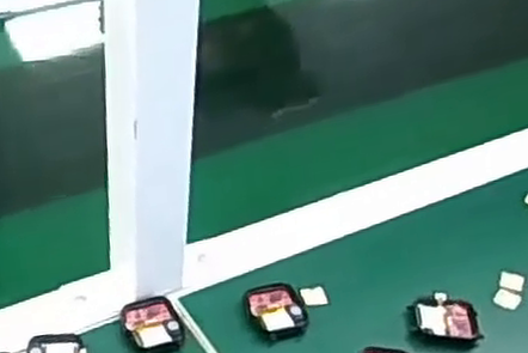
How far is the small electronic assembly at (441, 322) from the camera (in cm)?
60.3
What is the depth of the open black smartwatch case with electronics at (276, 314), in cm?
60.4
